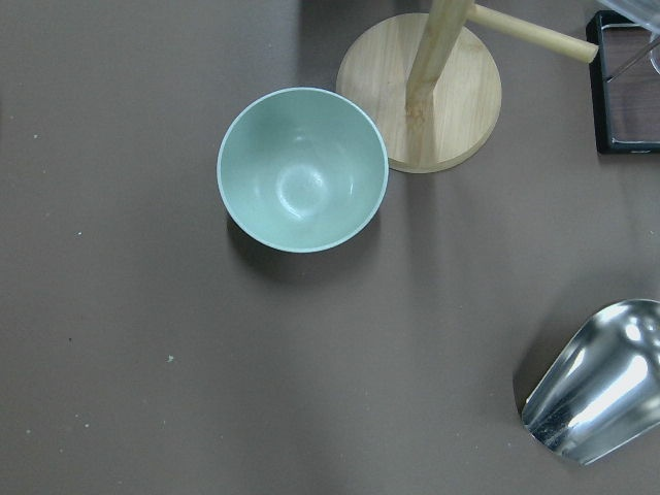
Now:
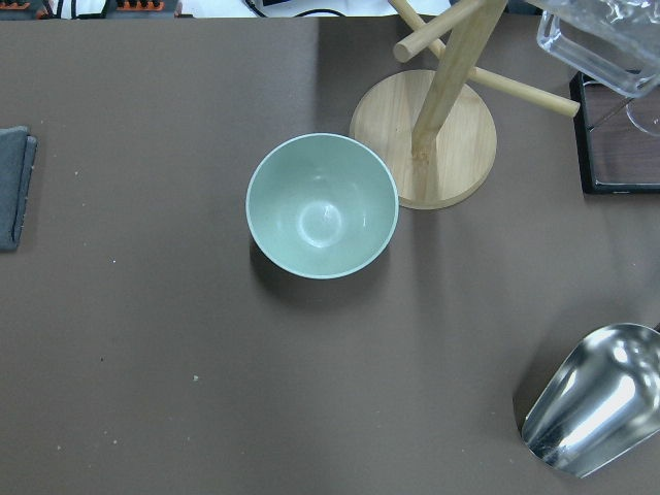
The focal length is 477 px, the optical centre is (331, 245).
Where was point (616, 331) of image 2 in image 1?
[629, 307]
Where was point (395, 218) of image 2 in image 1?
[384, 183]
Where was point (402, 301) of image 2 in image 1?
[394, 275]
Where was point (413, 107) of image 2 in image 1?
[407, 56]
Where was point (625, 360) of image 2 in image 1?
[638, 338]
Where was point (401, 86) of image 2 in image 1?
[394, 32]
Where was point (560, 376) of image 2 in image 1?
[566, 356]
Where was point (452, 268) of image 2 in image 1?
[449, 238]
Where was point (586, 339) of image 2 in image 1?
[596, 316]
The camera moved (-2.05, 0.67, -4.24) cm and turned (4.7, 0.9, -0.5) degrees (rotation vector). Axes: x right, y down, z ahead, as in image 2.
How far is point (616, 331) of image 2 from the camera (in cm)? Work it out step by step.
Same point in image 1: (629, 307)
Lens distortion: small
With the camera's turn undone = (629, 307) rotated by (-4.7, -0.9, 0.5) degrees = (622, 349)
Parallax in y = 349 - 331 = 18 px
Pixels from centre = 349 - 245 = 104 px
Depth = (focal length · move down - pixels from centre · move ahead) / parallax = (477 · 0.67 - 104 · (-4.24)) / 18 = (319.59 - (-440.96)) / 18 = 760.55 / 18 = 42.3 cm
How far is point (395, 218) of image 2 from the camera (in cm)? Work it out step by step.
Same point in image 1: (384, 183)
Lens distortion: small
With the camera's turn undone = (384, 183) rotated by (-4.7, -0.9, 0.5) degrees = (376, 223)
Parallax in x = 376 - 395 = -19 px
Pixels from centre = 376 - 331 = 45 px
Depth = (focal length · move right - pixels from centre · move ahead) / parallax = (477 · (-2.05) - 45 · (-4.24)) / (-19) = (-977.85 - (-190.8)) / (-19) = -787.05 / (-19) = 41.4 cm
